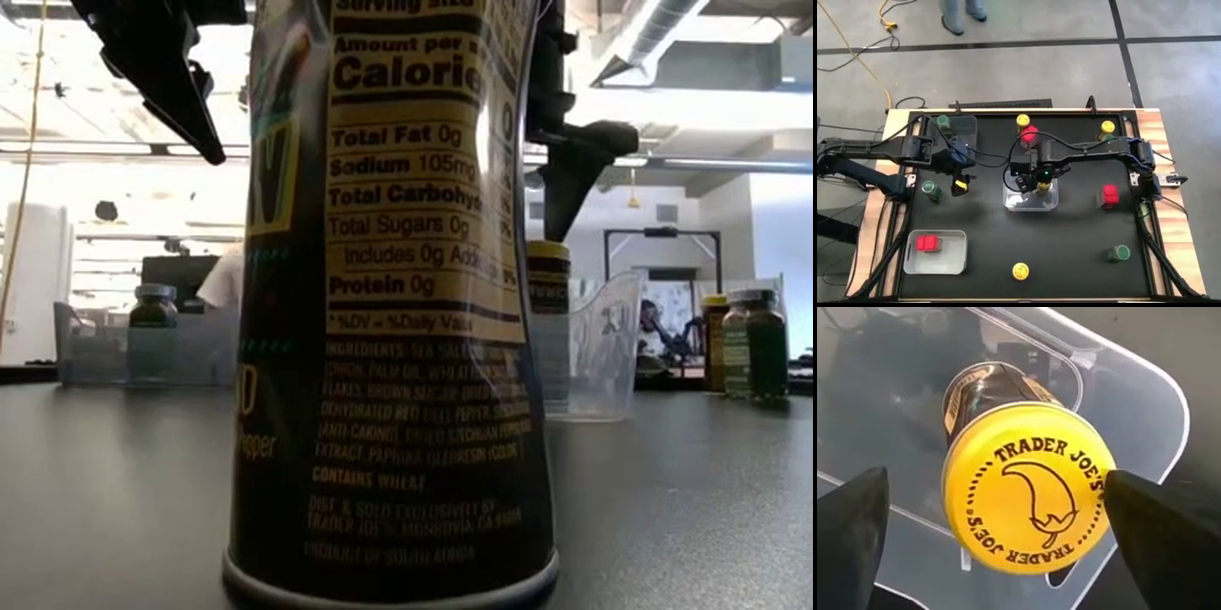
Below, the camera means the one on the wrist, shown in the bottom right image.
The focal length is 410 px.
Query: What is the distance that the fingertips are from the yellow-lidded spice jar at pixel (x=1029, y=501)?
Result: 0.8 centimetres.
